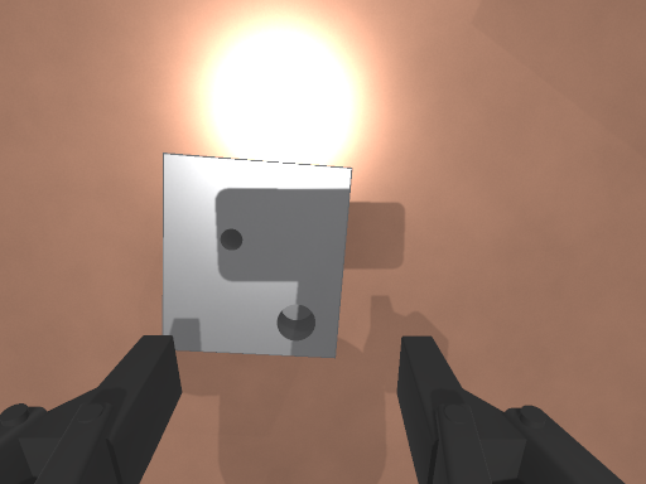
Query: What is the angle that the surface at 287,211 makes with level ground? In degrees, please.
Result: 0
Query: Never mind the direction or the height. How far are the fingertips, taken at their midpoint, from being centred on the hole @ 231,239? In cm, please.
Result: 3.7
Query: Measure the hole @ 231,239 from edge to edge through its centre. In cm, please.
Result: 0.7
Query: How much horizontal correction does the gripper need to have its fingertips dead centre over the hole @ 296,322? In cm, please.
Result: 0.4
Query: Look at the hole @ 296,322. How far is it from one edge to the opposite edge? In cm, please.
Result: 1.3
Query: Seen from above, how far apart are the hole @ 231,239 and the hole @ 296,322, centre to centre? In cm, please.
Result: 3.5
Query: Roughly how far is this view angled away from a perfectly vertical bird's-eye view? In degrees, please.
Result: 11
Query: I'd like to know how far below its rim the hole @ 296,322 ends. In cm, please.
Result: 1.9
